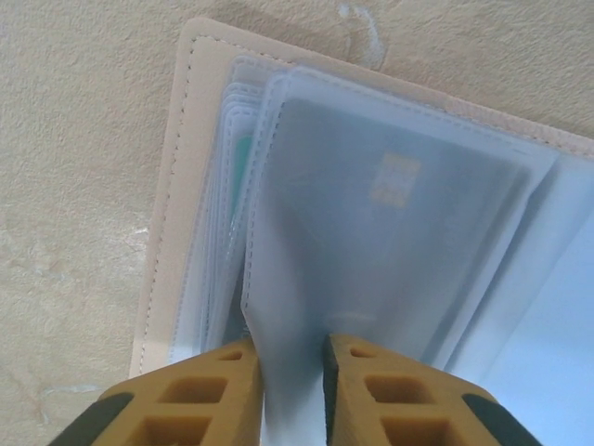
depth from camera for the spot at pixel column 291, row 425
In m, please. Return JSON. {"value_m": 0.095}
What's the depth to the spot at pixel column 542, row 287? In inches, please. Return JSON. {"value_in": 3.8}
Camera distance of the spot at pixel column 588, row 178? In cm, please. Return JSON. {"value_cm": 8.6}
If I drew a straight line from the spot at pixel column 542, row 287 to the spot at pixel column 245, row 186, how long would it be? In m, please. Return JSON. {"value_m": 0.082}
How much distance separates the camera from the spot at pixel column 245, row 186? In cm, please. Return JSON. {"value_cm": 8.7}
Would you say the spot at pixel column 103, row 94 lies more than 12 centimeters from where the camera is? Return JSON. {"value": false}
